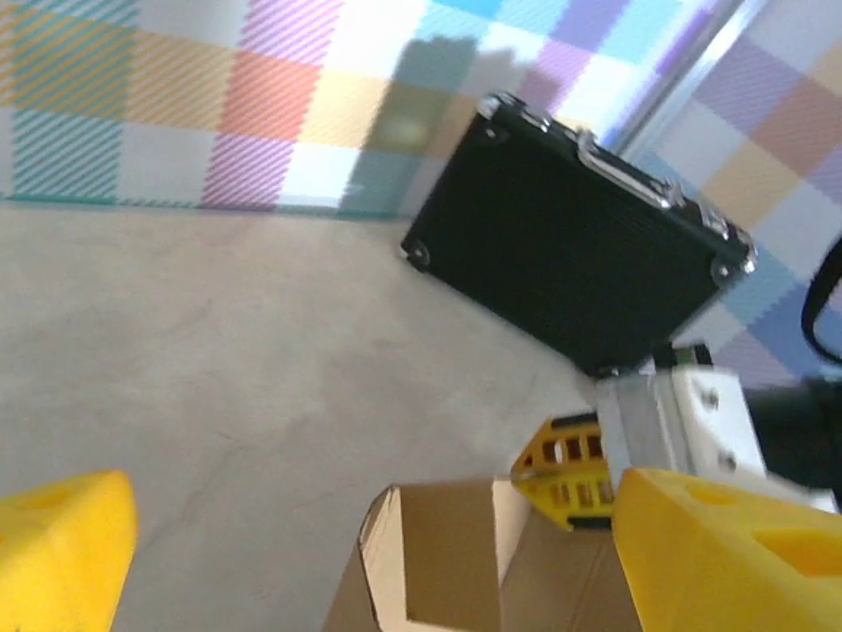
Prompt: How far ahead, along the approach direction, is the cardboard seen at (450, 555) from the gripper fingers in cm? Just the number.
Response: 9.2

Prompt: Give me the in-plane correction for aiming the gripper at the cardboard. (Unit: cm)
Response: 3.3 to the right / 12.9 down

